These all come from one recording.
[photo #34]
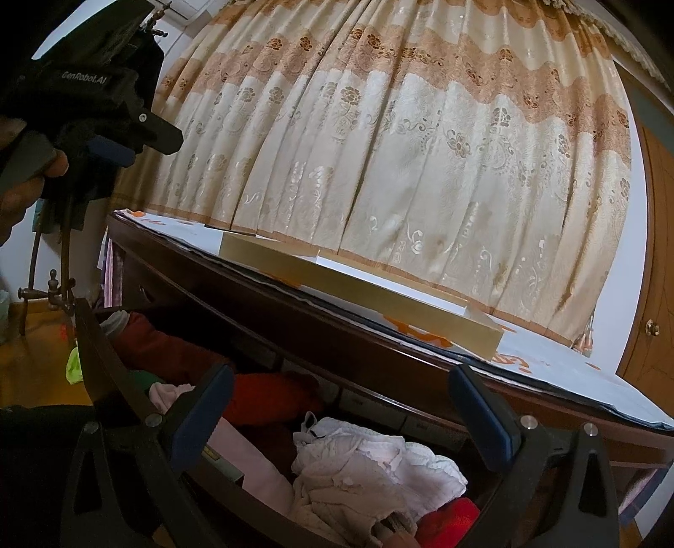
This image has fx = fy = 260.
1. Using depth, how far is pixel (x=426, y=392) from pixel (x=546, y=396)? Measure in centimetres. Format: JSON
{"value_cm": 10.8}
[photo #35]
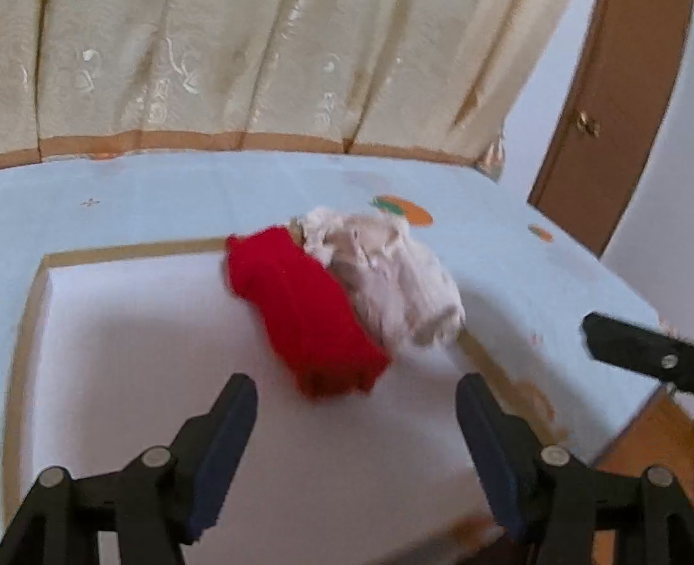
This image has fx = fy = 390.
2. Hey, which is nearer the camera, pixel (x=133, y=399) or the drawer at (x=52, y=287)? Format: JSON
{"value": "pixel (x=133, y=399)"}
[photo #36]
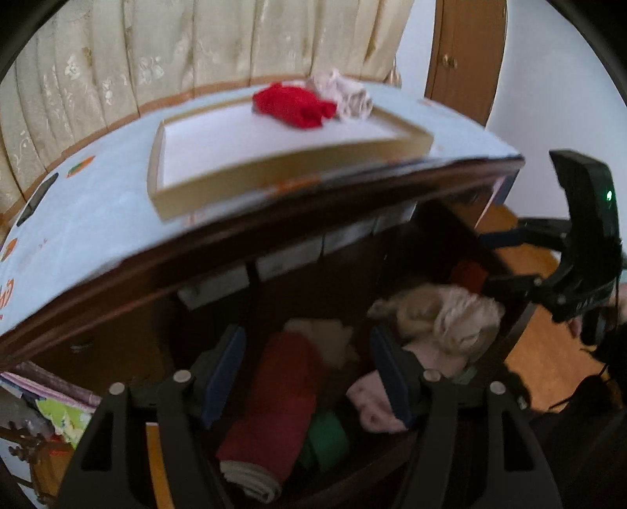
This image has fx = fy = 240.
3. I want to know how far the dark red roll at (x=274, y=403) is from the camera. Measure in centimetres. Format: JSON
{"value_cm": 16.2}
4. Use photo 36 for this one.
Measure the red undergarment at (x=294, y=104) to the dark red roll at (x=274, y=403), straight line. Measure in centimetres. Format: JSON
{"value_cm": 31.7}
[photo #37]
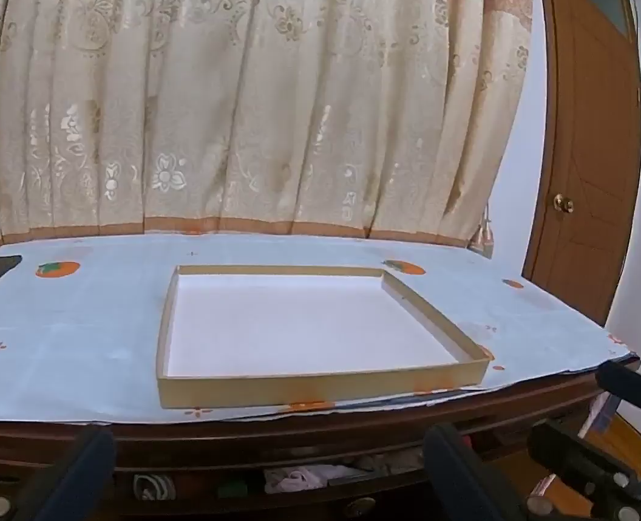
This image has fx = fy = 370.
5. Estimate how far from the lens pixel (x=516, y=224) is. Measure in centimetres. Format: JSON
{"value_cm": 109.8}
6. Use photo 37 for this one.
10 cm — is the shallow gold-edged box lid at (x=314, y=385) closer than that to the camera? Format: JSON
{"value": false}
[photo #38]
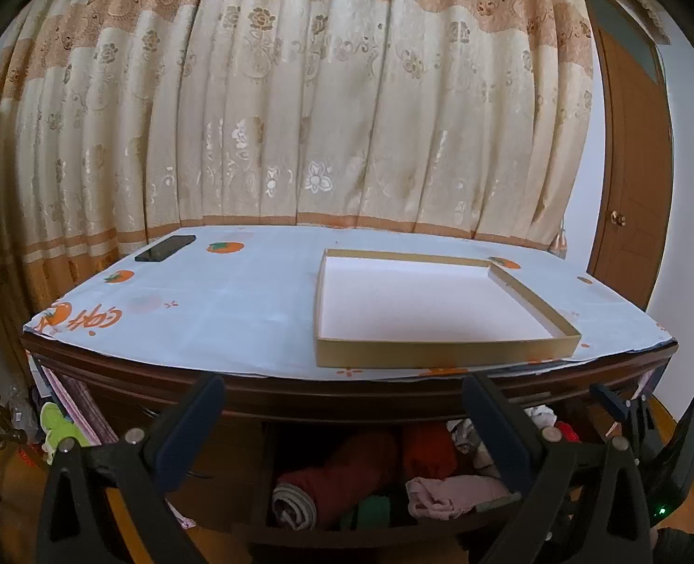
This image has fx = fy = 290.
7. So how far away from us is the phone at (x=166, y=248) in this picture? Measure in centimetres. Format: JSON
{"value_cm": 51.9}
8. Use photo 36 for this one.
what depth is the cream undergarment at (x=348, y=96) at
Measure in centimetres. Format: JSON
{"value_cm": 27.1}
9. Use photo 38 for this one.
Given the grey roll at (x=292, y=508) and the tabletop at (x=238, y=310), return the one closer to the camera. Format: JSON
{"value": "grey roll"}
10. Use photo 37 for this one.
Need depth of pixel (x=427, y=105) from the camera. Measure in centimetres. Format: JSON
{"value_cm": 79.4}
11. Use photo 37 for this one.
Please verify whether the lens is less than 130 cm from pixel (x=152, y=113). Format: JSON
{"value": true}
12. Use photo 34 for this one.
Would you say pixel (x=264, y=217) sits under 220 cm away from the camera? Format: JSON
{"value": true}
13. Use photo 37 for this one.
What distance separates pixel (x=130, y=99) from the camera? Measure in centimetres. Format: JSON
{"value_cm": 60.7}
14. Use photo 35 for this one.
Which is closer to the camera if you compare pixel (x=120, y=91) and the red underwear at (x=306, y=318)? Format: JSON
{"value": "red underwear at (x=306, y=318)"}
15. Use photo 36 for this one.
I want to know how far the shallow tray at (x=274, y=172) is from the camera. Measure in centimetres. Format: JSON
{"value_cm": 17.4}
